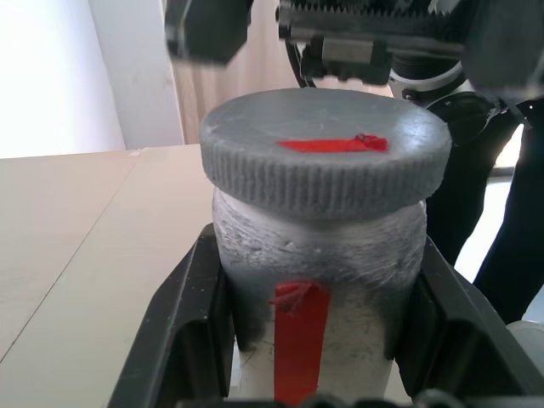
distance from the spot at (330, 143) to the jar at pixel (319, 288):
1.0in
the jar at pixel (319, 288) distance from viewpoint:
2.3in
distant one of the spot at (330, 143), the spot at (403, 85):
the spot at (403, 85)
